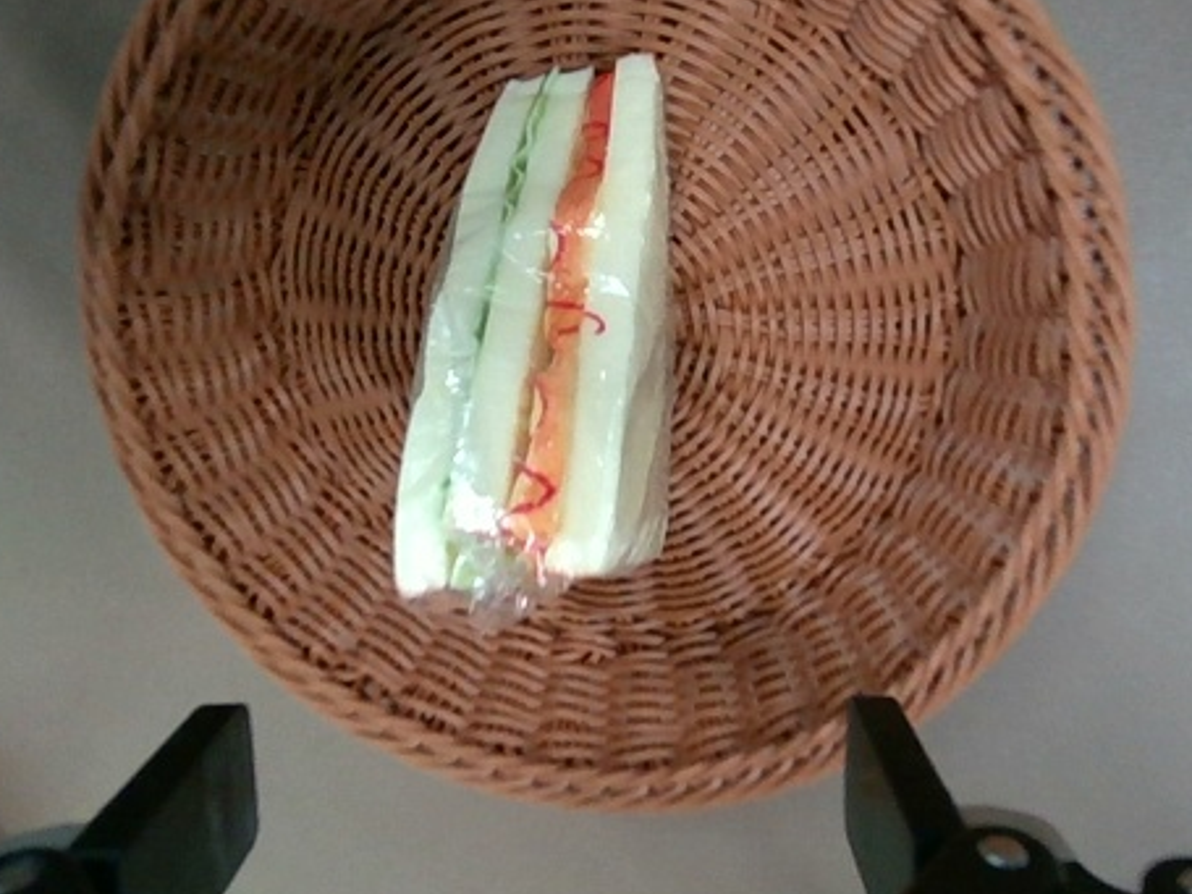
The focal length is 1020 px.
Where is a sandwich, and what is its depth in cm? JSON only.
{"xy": [540, 355], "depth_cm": 23.5}
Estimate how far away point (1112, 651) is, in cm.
34.2
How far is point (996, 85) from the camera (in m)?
0.26
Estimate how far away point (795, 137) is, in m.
0.29
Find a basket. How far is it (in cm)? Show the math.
Position in the image: (910, 315)
Endpoints: (82, 284), (1130, 284)
Apparent size = 1130 − 82 = 1048 px
Real size ≈ 28.7 cm
Depth = focal length × real size ÷ apparent size = 1020 × 28.7 ÷ 1048 = 27.9 cm
